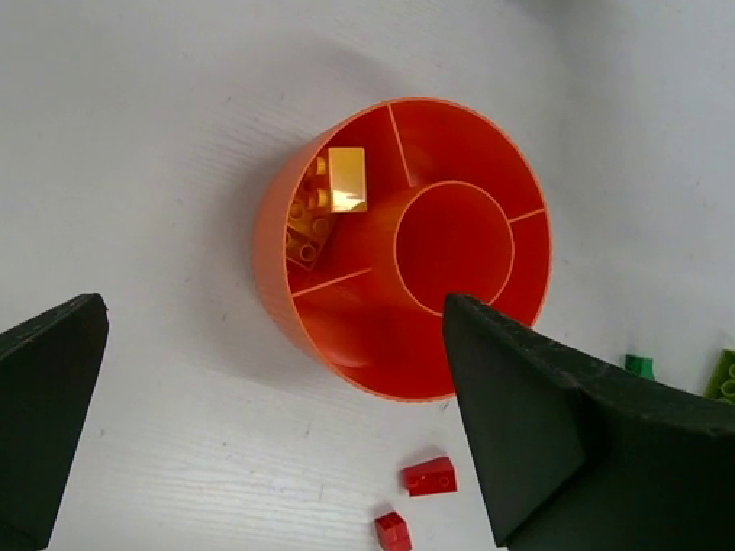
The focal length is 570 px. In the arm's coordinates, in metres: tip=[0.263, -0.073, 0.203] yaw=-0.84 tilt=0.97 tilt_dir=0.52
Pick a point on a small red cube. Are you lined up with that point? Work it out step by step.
Small red cube: at (393, 534)
Going straight down, the gripper lands at: (186, 289)
Gap right in the picture ≈ 0.129 m
Gap up in the picture ≈ -0.157 m
Picture right, in the arm's axes = (cos(yaw), sin(yaw)) = (cos(-0.84), sin(-0.84)) = (0.667, -0.745)
Picture up, in the arm's axes = (-sin(yaw), cos(yaw)) = (0.745, 0.667)
Move = gap right × picture right + gap up × picture up = 0.129 × (0.667, -0.745) + (-0.157) × (0.745, 0.667) = (-0.031, -0.201) m
Goal = tip + move = (0.263, -0.073) + (-0.031, -0.201) = (0.232, -0.274) m
Length of the move = √((-0.031)² + (-0.201)²) = 0.203 m
Lined up (within 0.02 m)? 0.203 ≥ 0.02, so no
